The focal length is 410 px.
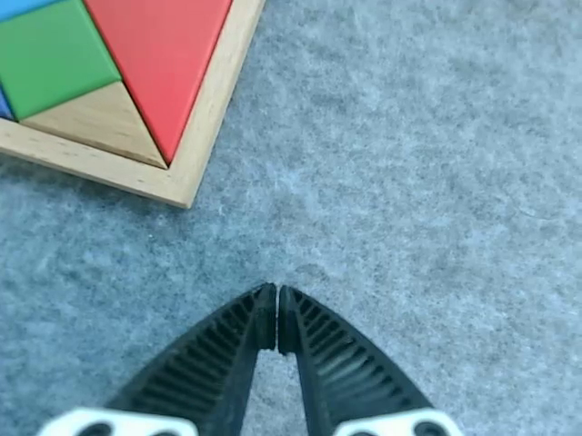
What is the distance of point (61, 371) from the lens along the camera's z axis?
0.13 meters

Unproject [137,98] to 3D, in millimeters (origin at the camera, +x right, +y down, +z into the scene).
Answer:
(-54, -40, 136)

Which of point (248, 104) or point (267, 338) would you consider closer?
point (267, 338)

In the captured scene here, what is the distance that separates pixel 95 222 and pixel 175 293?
3.6cm

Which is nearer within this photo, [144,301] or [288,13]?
[144,301]

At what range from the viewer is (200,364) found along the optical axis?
0.09 metres

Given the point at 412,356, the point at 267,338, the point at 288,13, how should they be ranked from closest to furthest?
the point at 267,338 < the point at 412,356 < the point at 288,13

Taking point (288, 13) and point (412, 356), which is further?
point (288, 13)

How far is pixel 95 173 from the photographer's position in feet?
0.43

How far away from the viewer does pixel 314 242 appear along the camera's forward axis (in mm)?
146

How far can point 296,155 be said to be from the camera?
15.1cm

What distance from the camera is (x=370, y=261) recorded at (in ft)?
0.48

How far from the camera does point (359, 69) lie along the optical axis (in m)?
0.16

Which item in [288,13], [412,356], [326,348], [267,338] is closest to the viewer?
[326,348]

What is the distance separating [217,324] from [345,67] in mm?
111

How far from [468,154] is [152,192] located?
11.9 cm

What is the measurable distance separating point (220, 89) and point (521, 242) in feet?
0.41

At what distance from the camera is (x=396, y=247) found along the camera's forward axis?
0.15m

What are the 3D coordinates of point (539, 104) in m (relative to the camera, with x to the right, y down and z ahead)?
(0.099, -0.047, 0.171)

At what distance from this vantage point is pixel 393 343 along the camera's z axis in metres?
0.14

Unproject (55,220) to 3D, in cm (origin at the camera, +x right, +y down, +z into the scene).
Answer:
(-8.0, 0.1, 13.5)

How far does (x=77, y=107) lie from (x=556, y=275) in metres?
0.18

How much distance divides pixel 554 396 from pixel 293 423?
0.10 m
